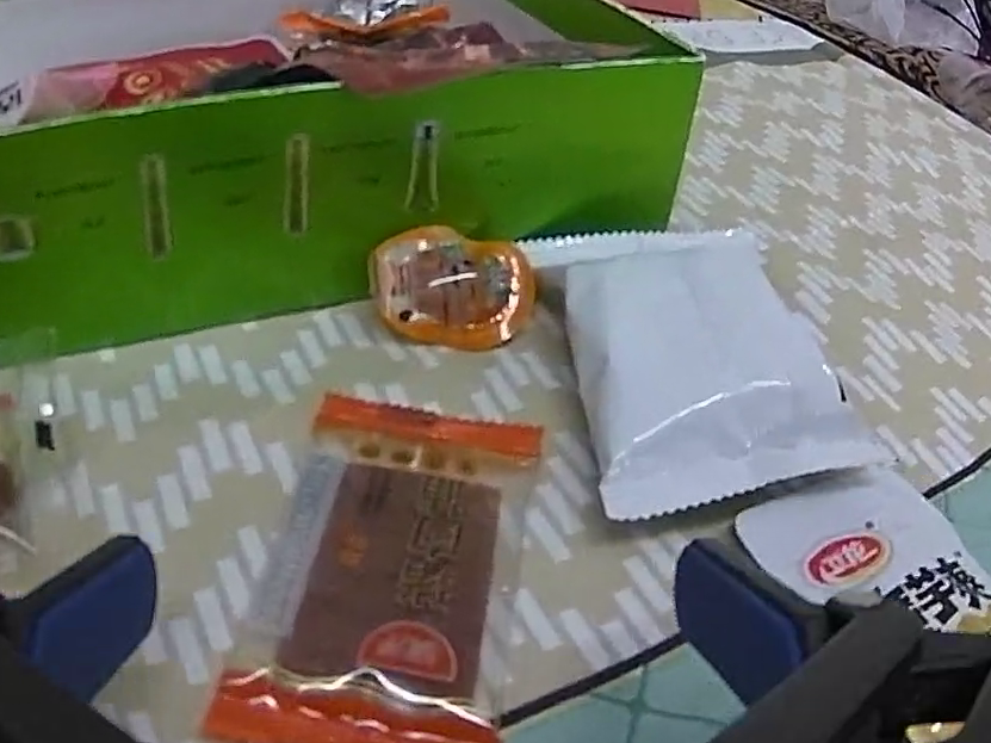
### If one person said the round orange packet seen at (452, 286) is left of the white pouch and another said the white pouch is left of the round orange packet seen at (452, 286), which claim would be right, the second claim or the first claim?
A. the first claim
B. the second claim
A.

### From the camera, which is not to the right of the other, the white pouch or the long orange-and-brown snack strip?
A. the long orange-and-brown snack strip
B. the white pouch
A.

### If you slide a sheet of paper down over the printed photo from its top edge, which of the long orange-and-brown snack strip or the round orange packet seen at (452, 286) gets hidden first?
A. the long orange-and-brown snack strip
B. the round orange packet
B.

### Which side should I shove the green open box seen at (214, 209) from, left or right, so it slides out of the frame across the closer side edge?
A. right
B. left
A.

